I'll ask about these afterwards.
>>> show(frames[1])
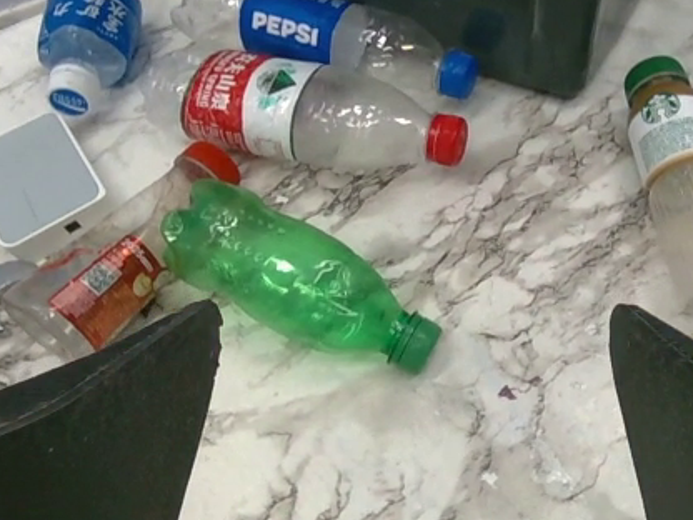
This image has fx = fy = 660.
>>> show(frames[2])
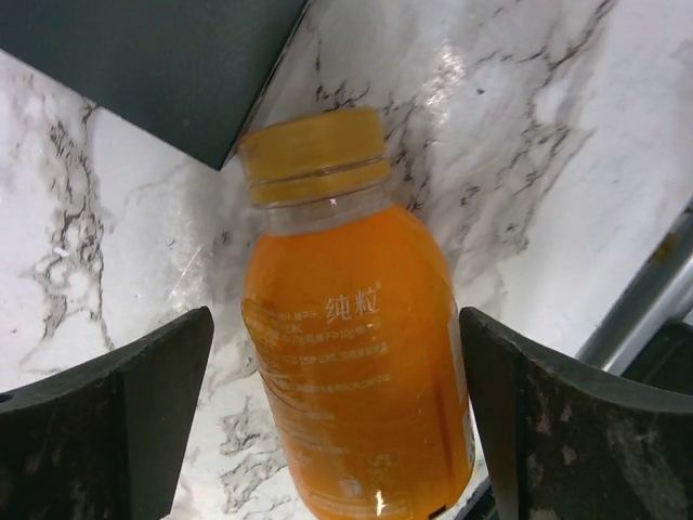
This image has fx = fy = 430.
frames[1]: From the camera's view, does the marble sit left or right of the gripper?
Right

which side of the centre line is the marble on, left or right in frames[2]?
Right

